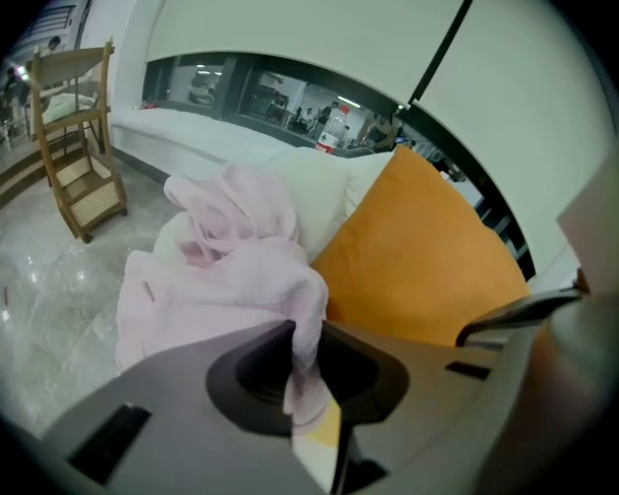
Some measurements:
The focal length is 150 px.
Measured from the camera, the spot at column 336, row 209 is 0.289 m away.
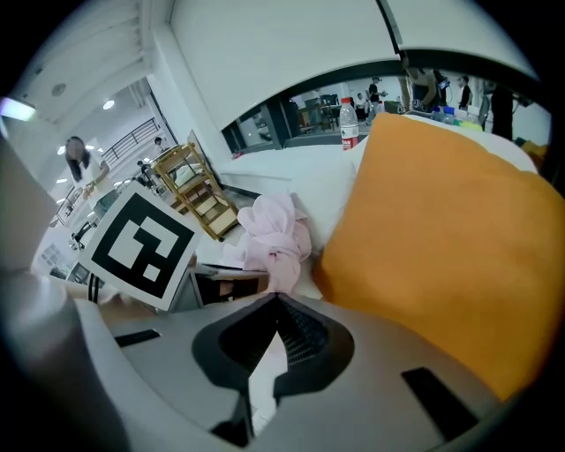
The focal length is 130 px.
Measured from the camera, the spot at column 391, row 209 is 0.134 m away.
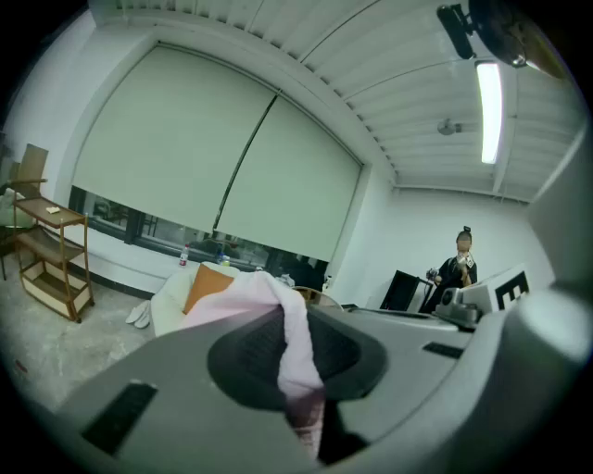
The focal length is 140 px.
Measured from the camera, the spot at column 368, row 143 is 1.737 m away.
